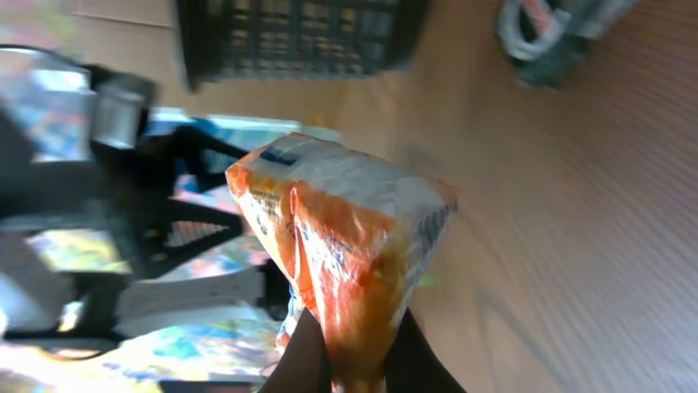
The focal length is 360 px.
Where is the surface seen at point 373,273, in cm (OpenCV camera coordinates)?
(0.5, 1.5, 6.8)

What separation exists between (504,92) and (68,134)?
1.087 meters

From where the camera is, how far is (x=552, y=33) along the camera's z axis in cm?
19.3

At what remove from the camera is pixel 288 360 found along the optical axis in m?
0.063

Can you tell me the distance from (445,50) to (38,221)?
40.1cm

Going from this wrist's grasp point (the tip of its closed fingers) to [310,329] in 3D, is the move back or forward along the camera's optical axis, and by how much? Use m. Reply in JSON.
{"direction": "back", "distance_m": 0.021}

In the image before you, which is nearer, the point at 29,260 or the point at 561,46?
the point at 561,46

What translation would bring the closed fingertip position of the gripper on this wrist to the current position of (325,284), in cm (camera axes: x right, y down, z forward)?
(-0.4, -1.7, -2.3)

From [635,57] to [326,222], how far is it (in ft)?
0.629

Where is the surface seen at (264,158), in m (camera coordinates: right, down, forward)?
(-0.023, -0.010, 0.098)

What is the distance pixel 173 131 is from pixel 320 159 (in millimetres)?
274

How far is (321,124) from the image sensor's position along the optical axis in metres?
0.984

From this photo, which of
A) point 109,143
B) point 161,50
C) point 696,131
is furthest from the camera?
point 161,50

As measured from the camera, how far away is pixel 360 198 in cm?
7.7

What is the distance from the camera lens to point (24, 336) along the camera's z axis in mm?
428

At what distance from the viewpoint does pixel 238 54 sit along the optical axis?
1.345 ft

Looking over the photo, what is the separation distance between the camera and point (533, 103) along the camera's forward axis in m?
0.239

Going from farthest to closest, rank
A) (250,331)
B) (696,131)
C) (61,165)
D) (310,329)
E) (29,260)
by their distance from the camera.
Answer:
(250,331) → (29,260) → (61,165) → (696,131) → (310,329)

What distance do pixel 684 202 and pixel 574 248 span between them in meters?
0.061

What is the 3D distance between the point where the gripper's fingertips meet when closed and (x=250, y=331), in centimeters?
174.0

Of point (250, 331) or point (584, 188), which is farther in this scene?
point (250, 331)

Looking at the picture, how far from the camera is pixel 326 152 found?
99 mm

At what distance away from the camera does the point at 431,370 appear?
0.194 feet

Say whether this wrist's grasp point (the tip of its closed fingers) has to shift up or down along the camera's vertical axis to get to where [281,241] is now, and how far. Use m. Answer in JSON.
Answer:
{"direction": "up", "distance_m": 0.024}

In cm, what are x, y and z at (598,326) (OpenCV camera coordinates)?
(13.3, 6.9, 18.4)

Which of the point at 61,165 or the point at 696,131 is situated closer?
the point at 696,131

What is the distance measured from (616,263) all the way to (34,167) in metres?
0.391
